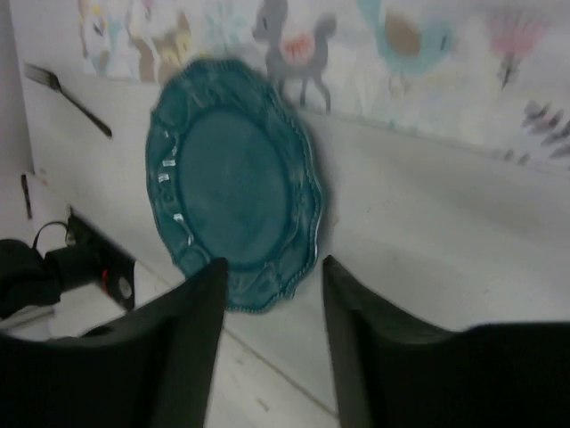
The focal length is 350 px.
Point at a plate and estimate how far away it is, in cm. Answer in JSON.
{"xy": [234, 187], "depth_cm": 29.0}
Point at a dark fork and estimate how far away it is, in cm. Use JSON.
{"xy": [38, 75], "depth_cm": 51.9}
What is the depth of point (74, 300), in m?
0.67
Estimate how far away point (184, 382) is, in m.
0.09
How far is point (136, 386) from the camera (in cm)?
6.1
